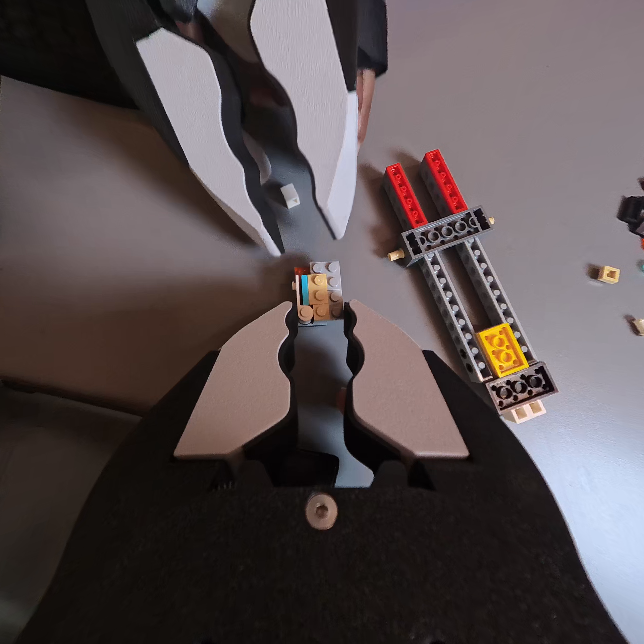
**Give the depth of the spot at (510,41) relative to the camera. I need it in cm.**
About 18.2 cm

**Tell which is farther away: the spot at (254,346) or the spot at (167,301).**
The spot at (167,301)

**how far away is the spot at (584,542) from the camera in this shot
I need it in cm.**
About 13.6 cm

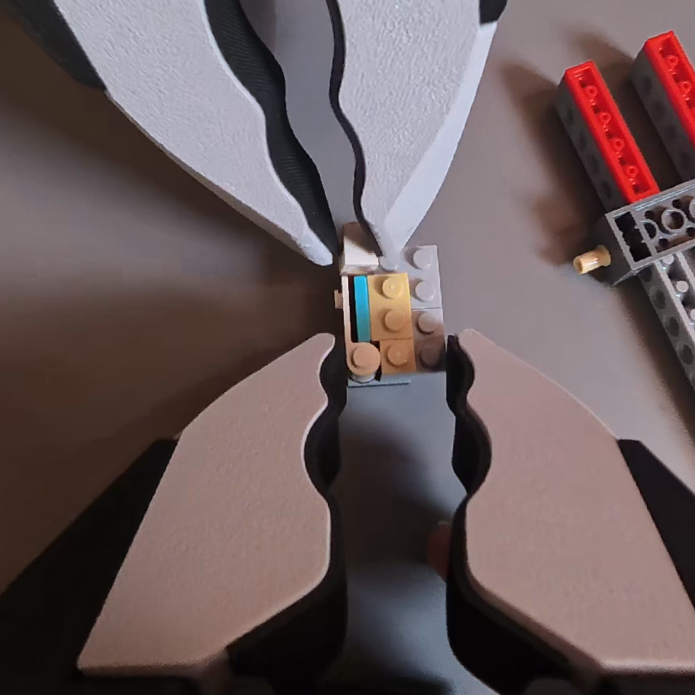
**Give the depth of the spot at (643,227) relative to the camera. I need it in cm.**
About 14.4 cm

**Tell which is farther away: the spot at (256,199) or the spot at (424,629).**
The spot at (424,629)

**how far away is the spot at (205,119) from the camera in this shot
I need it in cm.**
About 10.6 cm

